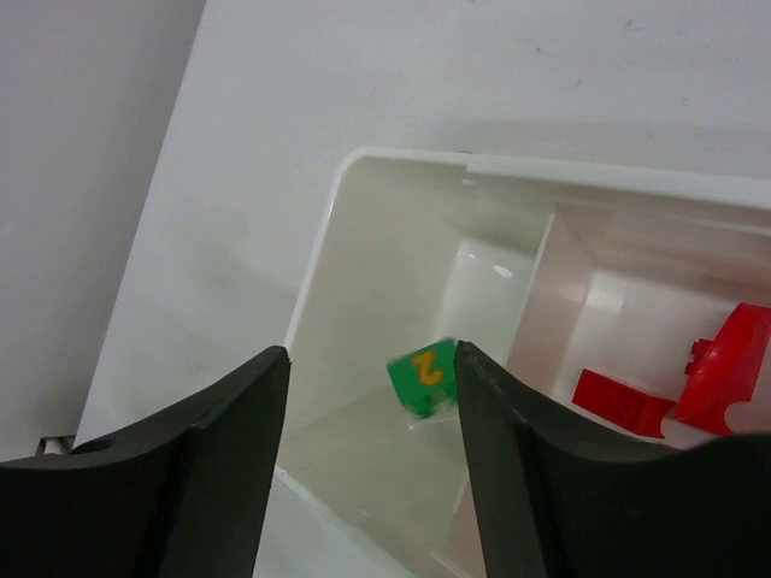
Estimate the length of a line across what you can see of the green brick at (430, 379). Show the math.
Physical size ≈ 2.8 cm
Edges: (418, 349), (440, 402)
Size in pixels = √((440 - 418)² + (402 - 349)²) = 57 px
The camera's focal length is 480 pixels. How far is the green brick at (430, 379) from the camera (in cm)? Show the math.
Distance from the camera = focal length · physical size / size in pixels = 480 · 2.8 / 57 = 23.6 cm
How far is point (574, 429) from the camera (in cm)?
8.0
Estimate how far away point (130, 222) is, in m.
0.590
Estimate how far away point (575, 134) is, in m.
0.235
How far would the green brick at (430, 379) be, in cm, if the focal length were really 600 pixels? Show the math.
Distance from the camera = focal length · physical size / size in pixels = 600 · 2.8 / 57 = 29.5 cm
